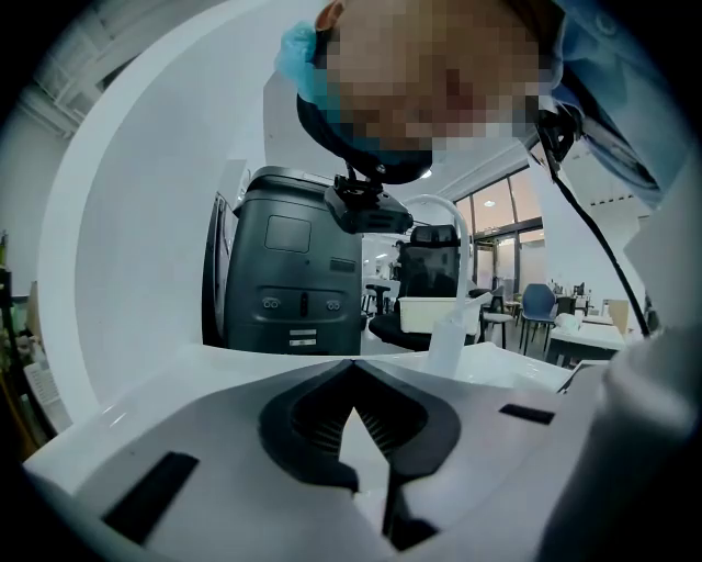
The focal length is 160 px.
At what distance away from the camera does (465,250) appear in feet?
0.676

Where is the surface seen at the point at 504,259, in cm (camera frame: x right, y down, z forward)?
(438.2, -61.5, 377.6)

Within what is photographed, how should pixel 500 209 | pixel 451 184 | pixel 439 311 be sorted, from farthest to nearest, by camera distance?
pixel 451 184
pixel 500 209
pixel 439 311

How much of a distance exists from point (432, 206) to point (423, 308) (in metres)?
6.864

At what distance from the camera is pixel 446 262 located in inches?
39.59

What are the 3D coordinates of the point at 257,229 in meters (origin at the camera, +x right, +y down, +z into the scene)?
(-0.313, -0.168, 0.491)

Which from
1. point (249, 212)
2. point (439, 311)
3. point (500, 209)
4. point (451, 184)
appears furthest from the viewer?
point (451, 184)

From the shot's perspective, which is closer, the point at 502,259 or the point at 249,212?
the point at 249,212

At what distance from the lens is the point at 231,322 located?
0.451 m

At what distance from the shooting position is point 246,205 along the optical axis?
0.480m

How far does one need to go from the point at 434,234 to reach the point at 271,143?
5.775 meters

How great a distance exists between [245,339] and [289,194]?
512mm

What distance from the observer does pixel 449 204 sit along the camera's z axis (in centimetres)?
22.2

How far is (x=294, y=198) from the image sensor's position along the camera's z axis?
1.755 ft

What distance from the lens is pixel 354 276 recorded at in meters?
0.644

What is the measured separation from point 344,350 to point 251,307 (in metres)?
0.371

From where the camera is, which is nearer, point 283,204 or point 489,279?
point 283,204

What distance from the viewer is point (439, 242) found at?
3.487 feet

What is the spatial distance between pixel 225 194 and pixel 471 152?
19.232 ft

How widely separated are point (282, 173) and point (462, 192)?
6.456 meters

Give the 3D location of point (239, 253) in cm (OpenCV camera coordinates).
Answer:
(-36.3, -9.0, 47.2)

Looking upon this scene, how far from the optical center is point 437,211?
19.083 ft
